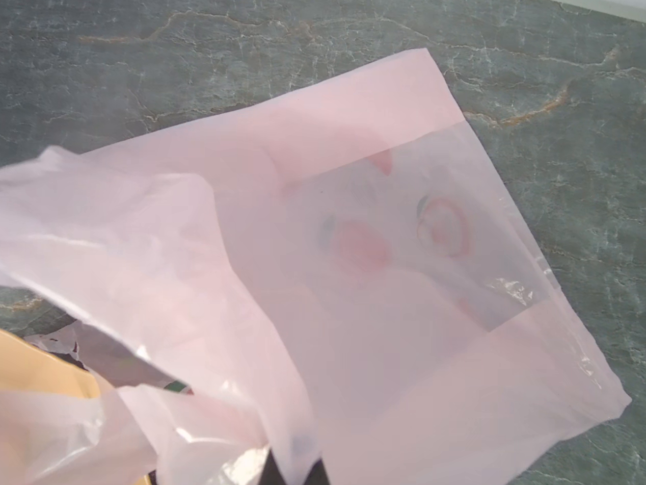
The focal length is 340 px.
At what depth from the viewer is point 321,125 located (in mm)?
327

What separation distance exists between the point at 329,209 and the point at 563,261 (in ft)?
0.635

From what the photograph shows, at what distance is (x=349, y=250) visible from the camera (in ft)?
0.943

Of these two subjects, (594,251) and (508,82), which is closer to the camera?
(594,251)

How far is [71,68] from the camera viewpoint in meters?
0.334

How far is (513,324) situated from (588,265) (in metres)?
0.080

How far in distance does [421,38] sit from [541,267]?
23.2cm

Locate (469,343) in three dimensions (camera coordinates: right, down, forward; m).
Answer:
(0.111, 0.073, 0.273)

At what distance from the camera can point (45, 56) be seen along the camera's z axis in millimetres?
338

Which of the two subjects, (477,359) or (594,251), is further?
(594,251)

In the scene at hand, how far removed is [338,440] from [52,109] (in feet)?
1.261

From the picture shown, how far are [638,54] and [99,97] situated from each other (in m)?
0.524

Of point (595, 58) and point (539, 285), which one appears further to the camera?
point (595, 58)

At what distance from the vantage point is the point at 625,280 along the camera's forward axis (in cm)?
29.9

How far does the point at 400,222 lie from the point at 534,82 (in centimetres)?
18.8

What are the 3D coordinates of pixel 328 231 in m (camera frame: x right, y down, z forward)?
(0.003, -0.008, 0.291)

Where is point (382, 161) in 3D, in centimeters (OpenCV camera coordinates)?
(5.1, -6.7, 31.8)

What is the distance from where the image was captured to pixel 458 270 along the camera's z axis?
29.0 centimetres

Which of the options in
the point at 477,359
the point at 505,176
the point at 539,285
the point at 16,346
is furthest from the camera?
the point at 505,176

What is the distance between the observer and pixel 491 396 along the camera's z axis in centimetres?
26.0

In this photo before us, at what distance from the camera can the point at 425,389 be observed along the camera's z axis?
0.841 feet

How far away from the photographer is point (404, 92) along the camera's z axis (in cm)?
34.2

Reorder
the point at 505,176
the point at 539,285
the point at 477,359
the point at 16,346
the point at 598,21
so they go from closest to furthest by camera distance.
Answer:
1. the point at 16,346
2. the point at 477,359
3. the point at 539,285
4. the point at 505,176
5. the point at 598,21
